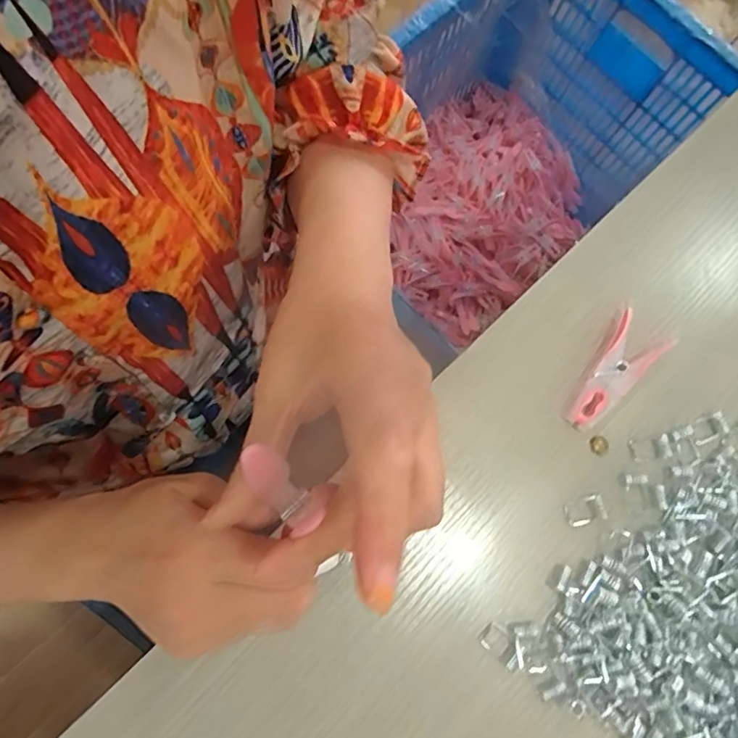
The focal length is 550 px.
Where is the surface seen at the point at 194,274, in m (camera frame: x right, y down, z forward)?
(-0.087, -0.047, 0.274)

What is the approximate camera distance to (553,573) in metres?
0.31

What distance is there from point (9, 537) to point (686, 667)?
13.92 inches

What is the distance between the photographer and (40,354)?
0.25 metres

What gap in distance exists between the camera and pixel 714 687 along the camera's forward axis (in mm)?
293

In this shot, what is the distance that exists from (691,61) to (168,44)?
0.93 metres

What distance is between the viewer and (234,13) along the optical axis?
0.760ft

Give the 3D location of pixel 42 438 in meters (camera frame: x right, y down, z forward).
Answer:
(-0.174, 0.037, 0.294)

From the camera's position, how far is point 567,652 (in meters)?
0.29

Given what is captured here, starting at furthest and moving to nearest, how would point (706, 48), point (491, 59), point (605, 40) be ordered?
point (491, 59) → point (605, 40) → point (706, 48)

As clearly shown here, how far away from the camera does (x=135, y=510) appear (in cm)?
25.6

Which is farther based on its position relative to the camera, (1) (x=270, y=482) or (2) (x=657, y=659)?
(2) (x=657, y=659)

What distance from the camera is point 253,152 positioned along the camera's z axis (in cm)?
28.8

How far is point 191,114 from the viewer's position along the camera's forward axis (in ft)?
0.79

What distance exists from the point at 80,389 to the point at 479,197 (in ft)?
2.79

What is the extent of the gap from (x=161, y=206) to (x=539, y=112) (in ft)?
3.58

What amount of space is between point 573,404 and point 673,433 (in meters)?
0.06

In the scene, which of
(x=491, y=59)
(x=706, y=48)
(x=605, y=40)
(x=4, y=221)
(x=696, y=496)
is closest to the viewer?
(x=4, y=221)

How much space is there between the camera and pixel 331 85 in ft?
0.99

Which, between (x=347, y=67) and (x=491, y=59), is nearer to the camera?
(x=347, y=67)

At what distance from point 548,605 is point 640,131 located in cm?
98.3

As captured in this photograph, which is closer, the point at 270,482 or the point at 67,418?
the point at 270,482

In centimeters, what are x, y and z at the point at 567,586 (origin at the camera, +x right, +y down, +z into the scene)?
(10.9, 11.9, 30.2)
